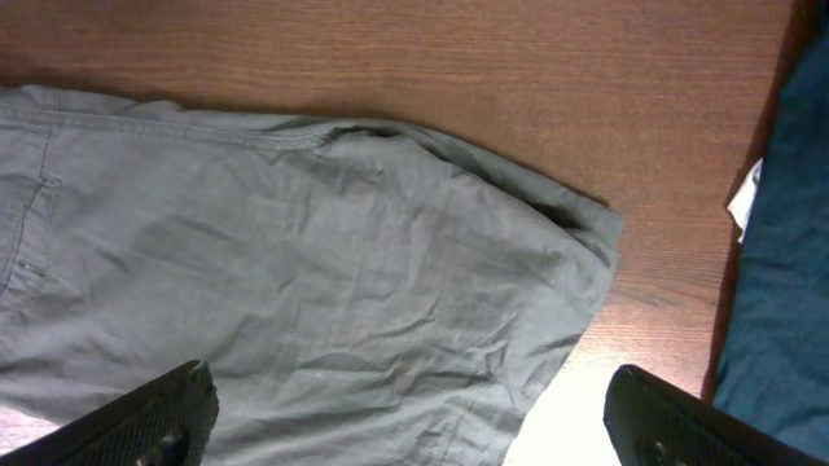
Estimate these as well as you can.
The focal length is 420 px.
Relative to the end effector, the grey garment located at (341, 256) falls on the left.
Projected onto the approach axis, the distance from the fingertips to the grey garment located at (341, 256) comes to 23.1 cm.
